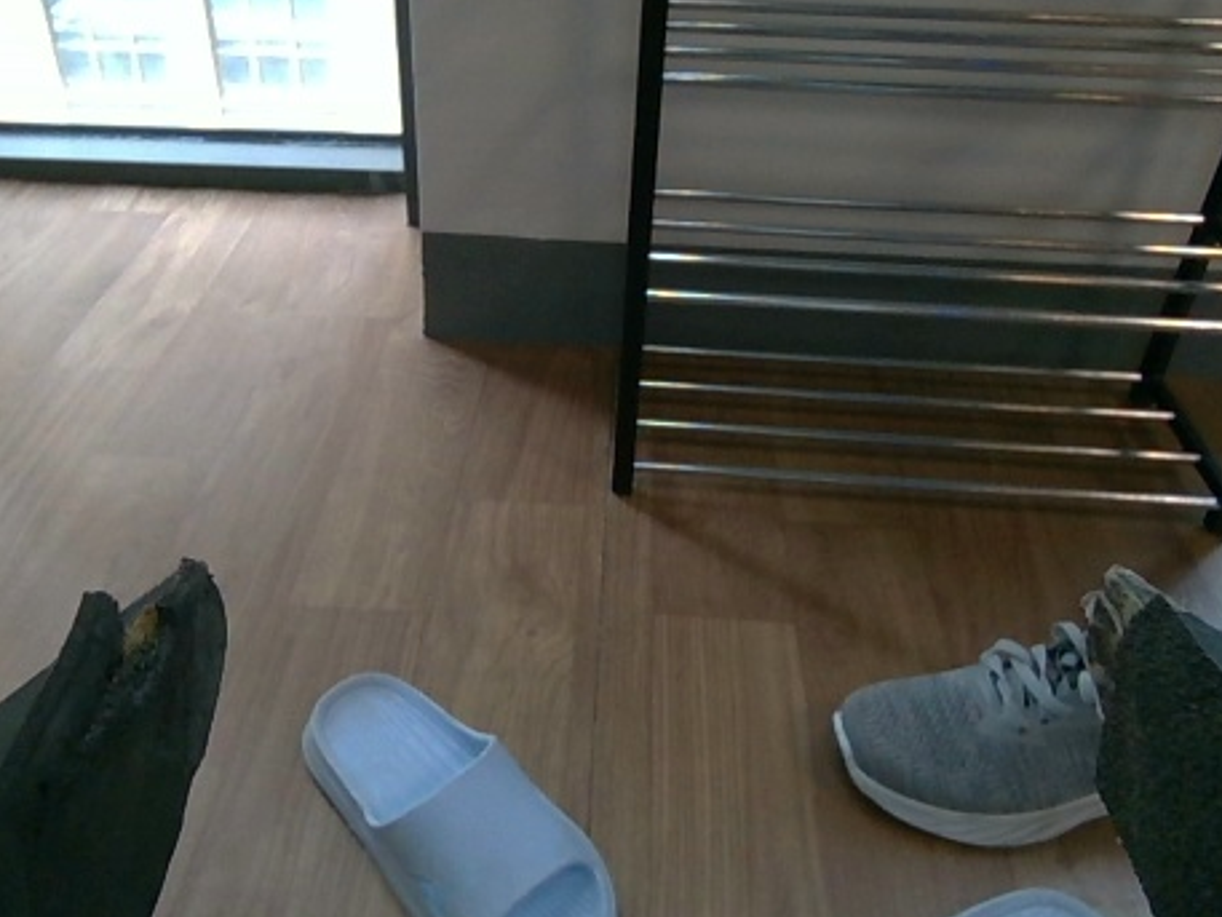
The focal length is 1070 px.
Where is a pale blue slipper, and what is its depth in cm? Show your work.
Location: (501, 880)
Endpoints: (393, 892), (531, 782)
Apparent span = sqrt((531 - 393)^2 + (892 - 782)^2) = 176 px
Actual span ≈ 9.4 cm
Distance = focal length * actual span / apparent span = 1070 * 9.4 / 176 = 57.1 cm
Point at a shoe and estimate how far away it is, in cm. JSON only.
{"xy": [974, 755], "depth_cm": 59.7}
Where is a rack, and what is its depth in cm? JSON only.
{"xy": [739, 388], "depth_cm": 97.2}
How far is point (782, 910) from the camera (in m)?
0.595
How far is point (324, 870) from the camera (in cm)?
61.8
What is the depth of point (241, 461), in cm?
92.6
